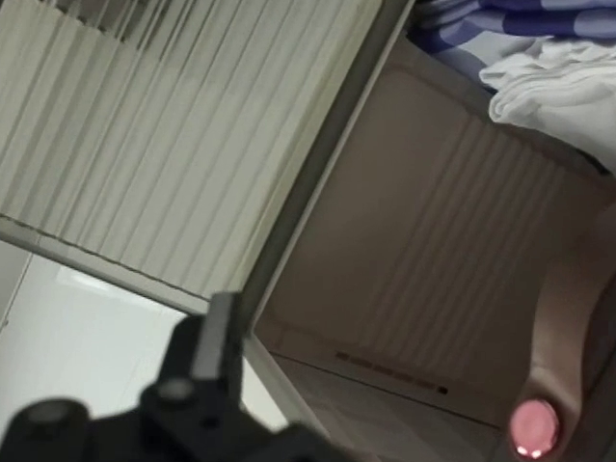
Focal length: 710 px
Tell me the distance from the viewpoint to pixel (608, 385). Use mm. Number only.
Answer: 179
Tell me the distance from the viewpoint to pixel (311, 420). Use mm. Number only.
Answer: 303
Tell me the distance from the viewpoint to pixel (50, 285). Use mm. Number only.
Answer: 1983
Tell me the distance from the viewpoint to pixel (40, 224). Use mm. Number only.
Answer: 344
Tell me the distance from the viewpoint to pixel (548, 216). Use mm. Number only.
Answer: 481
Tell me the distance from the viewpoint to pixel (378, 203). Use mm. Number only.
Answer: 440
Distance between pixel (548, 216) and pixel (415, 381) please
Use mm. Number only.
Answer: 145
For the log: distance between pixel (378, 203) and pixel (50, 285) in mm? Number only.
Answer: 1732
